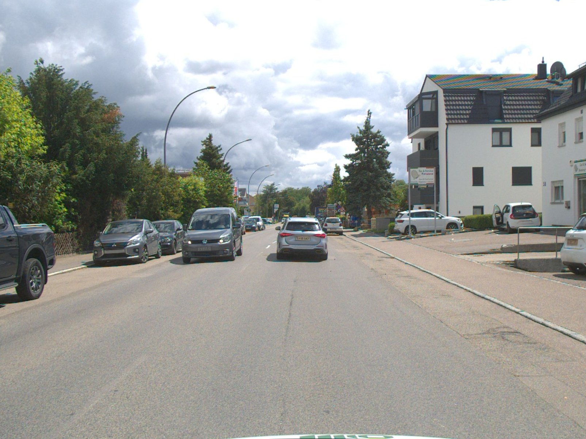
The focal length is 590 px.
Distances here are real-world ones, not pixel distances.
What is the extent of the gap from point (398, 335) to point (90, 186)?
19.9 metres

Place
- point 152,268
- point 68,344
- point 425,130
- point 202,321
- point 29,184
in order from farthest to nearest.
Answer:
point 425,130, point 29,184, point 152,268, point 202,321, point 68,344

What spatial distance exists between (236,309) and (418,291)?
4.18 metres

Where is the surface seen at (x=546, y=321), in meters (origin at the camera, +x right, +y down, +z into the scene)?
(3.72, 1.42, 8.53)

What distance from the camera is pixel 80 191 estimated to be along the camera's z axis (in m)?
24.4

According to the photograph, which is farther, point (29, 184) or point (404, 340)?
point (29, 184)

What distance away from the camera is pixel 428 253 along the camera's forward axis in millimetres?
22996

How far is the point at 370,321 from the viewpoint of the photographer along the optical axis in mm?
8782

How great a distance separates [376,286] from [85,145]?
16.2m

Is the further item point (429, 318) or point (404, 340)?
point (429, 318)

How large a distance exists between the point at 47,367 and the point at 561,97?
38.1 metres

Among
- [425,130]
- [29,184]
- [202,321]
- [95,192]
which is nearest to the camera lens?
[202,321]

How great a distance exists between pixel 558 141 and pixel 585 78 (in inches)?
149

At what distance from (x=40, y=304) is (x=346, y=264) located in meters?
10.3

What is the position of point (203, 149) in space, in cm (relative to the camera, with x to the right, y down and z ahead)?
(-1188, -888, 7910)

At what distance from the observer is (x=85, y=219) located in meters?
24.8

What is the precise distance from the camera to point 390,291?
1218cm

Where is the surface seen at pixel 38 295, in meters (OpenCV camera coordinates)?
(-4.88, 1.38, 11.56)

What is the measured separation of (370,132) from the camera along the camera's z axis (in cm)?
6492

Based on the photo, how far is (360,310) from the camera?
10015 millimetres

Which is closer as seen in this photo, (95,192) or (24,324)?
(24,324)

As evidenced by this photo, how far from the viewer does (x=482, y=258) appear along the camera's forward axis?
773 inches

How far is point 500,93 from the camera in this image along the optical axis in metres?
44.3
